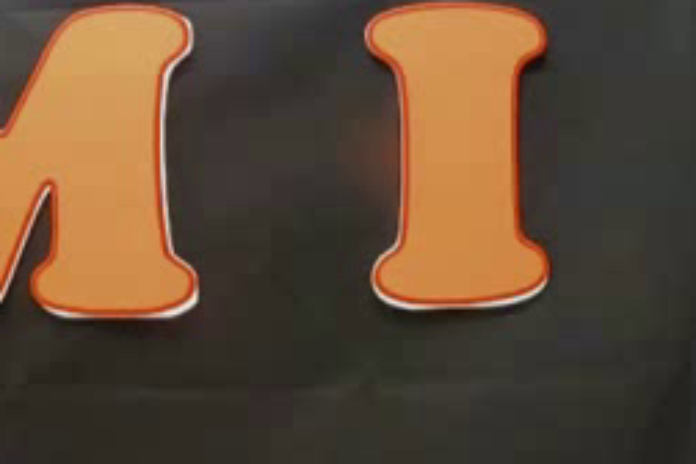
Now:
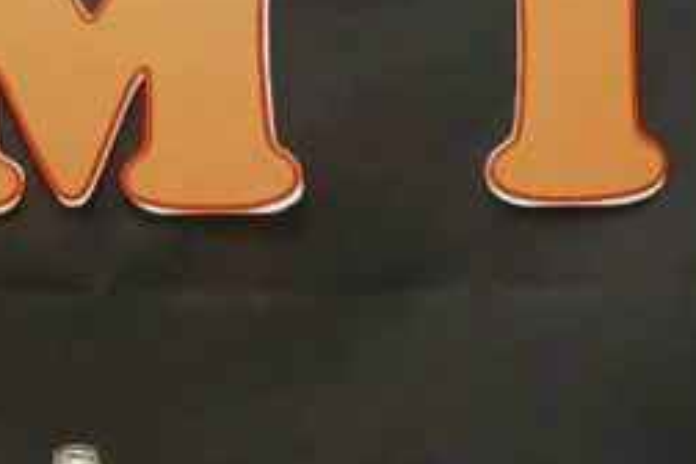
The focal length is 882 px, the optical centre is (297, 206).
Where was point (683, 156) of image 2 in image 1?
[564, 257]
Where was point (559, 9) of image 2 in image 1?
[441, 121]
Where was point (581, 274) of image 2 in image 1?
[466, 370]
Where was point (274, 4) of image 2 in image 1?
[170, 120]
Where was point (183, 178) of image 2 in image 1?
[87, 284]
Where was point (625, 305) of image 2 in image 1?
[505, 398]
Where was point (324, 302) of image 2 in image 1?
[218, 397]
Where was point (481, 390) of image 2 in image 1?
out of view
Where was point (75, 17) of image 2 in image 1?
out of view
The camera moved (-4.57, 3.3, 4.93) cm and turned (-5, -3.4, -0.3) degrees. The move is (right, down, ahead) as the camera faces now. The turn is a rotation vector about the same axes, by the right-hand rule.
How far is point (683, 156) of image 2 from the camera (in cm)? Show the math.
Same point in image 1: (564, 257)
Lens distortion: too large to triangulate
Depth: about 67.9 cm
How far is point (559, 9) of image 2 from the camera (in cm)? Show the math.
Same point in image 1: (441, 121)
Lens distortion: too large to triangulate
Depth: about 68.3 cm
